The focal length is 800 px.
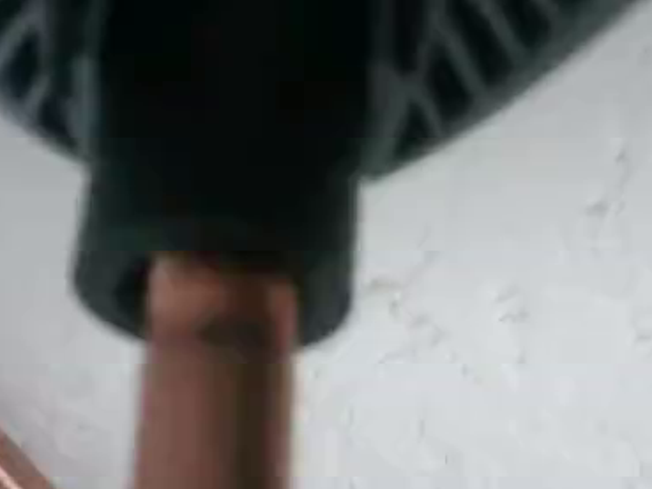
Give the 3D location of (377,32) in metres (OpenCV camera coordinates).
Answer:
(0.004, -0.018, 0.070)

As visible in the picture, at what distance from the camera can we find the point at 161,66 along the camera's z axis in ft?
0.212

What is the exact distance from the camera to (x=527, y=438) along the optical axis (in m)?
0.206

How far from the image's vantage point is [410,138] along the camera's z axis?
7.2 centimetres

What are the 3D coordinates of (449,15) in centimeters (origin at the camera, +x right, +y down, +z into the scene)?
(1.0, -1.8, 6.2)

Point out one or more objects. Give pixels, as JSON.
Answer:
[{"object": "black sleeve", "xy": [221, 182]}]

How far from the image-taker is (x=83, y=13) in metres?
0.069

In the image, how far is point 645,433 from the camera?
0.666 ft

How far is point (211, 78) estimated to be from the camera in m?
0.063

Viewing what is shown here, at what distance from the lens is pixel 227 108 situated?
63 millimetres

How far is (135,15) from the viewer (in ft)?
0.220
